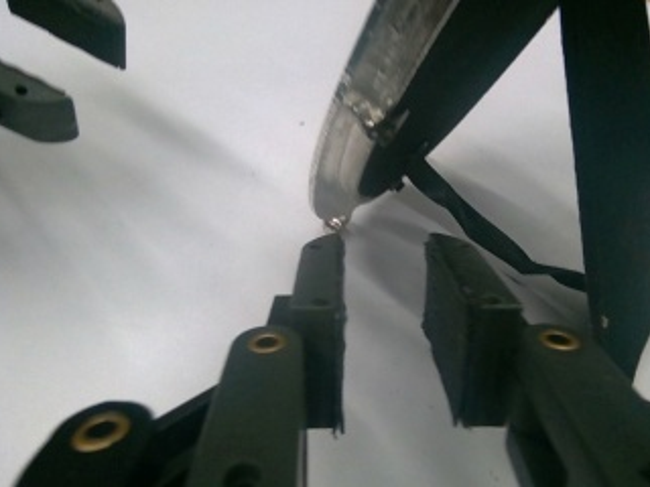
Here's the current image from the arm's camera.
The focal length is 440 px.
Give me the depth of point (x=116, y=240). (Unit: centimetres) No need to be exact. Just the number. 19
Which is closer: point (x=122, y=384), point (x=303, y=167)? point (x=122, y=384)
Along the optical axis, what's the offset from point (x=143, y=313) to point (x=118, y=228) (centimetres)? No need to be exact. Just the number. 3
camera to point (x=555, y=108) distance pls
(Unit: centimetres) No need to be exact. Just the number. 23
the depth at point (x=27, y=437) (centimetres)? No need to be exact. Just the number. 14
